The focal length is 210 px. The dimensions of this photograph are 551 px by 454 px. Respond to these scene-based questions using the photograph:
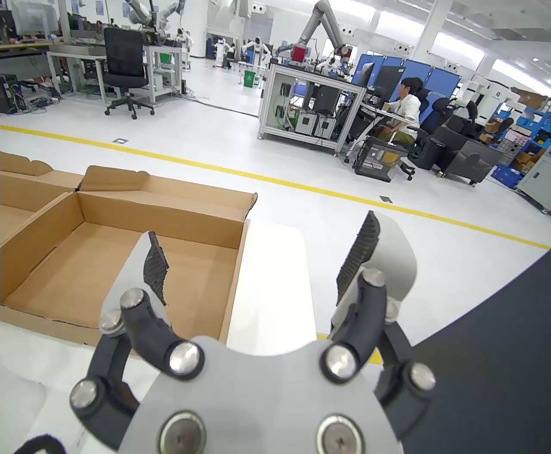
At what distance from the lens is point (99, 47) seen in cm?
280.0

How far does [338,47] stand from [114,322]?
3.695 m

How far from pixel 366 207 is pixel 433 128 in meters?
2.281

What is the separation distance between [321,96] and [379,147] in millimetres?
1280

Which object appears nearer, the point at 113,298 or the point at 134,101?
the point at 113,298

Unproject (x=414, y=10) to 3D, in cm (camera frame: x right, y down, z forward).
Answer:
(355.5, -497.4, 422.3)

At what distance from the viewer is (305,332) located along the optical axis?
0.308 m

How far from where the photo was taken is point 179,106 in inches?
137.89

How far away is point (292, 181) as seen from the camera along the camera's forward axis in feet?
7.382

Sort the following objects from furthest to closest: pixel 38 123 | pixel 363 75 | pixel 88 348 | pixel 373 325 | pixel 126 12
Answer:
pixel 126 12 > pixel 363 75 > pixel 38 123 > pixel 88 348 > pixel 373 325

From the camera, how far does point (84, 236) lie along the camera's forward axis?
373 mm

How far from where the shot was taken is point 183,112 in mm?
3294

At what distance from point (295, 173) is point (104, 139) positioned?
2159 millimetres

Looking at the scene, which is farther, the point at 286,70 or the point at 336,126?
the point at 336,126

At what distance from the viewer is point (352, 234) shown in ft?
5.775

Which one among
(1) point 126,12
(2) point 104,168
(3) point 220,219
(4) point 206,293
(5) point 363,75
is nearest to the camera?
(4) point 206,293

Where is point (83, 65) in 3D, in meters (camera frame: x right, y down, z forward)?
(-3.159, -2.745, 3.357)

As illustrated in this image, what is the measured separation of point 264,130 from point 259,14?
4068 mm

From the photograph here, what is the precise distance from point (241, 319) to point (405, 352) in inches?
10.62

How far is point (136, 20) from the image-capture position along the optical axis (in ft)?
9.319

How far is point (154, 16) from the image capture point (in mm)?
3072

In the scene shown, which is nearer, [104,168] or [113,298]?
[113,298]

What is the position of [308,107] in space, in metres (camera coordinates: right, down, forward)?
(0.682, -1.792, 3.167)
